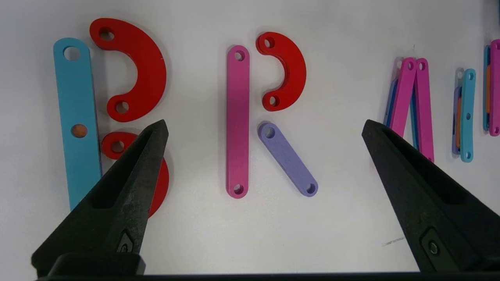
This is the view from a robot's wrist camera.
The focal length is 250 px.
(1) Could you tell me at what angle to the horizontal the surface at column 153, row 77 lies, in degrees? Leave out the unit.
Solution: 0
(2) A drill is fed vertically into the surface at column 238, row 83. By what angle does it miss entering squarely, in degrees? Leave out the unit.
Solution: 3
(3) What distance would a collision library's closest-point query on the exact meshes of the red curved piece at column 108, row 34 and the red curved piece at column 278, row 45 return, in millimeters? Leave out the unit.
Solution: 79
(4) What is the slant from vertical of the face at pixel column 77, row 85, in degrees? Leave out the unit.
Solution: 90
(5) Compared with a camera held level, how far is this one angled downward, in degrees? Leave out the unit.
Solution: 68
